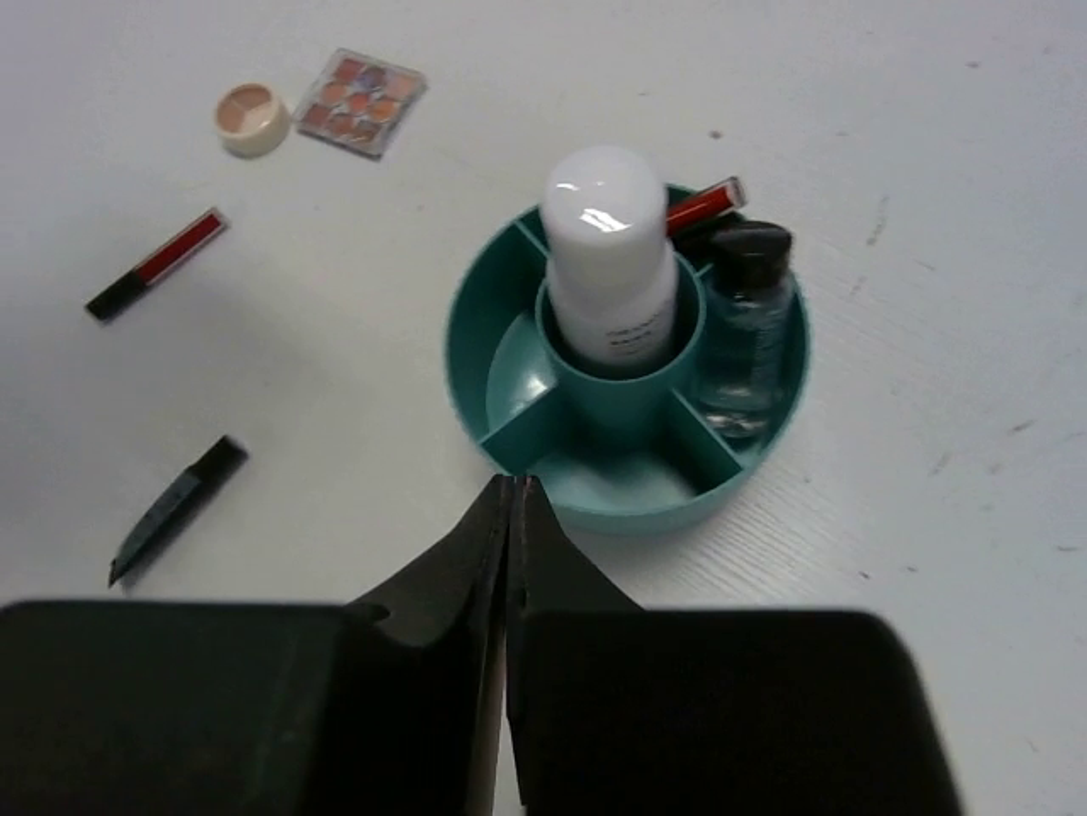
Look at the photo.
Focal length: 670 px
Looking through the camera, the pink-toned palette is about 448 mm away.
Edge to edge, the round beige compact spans 47 mm.
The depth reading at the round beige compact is 446 mm.
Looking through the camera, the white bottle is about 196 mm away.
